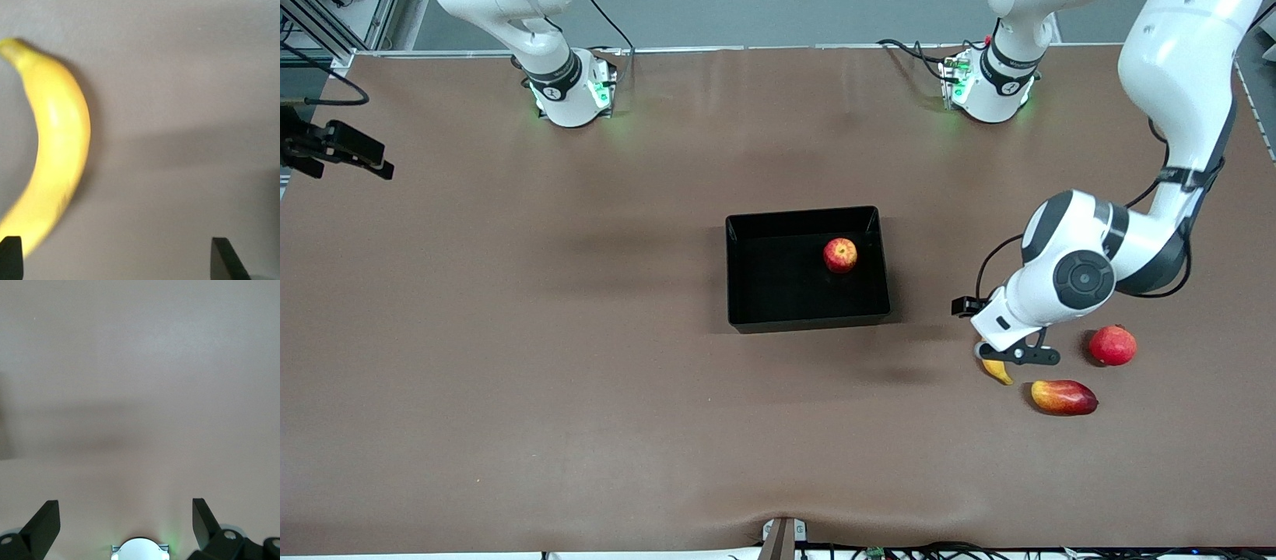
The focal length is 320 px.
What's the left-right and up-down distance between where the gripper is pointing and the yellow banana at 52,150? Round it. Answer: 0.05 m to the left, 0.04 m up.
Would moving the gripper 0.11 m in its pointing direction leave it still before the yellow banana at 52,150? Answer: No.
